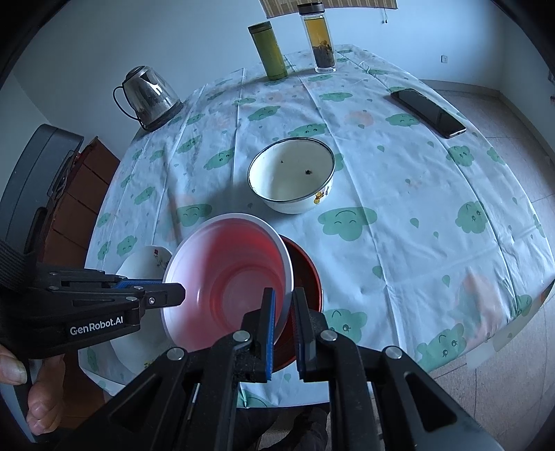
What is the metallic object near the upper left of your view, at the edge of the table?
It is a shiny metal kettle with a dark handle.
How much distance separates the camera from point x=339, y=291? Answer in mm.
Looks like 211mm.
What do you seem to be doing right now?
You seem to be moving a pink bowl with your gripper, perhaps to stack it with the other bowls.
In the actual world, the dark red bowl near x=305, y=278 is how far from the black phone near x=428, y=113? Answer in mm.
Approximately 393mm.
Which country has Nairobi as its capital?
Kenya
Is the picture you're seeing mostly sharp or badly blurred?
Mostly sharp
